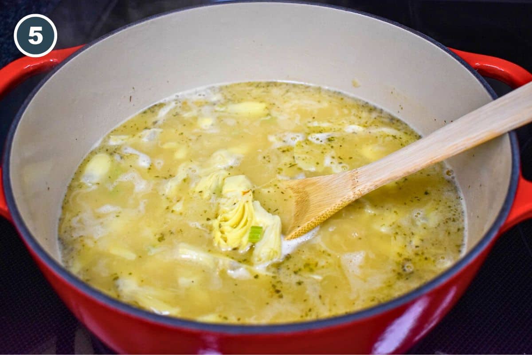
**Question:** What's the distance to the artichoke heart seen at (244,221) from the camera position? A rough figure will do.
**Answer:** 40 cm

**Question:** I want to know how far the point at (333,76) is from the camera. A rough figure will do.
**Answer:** 51 cm

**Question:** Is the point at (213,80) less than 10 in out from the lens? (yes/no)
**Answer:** no

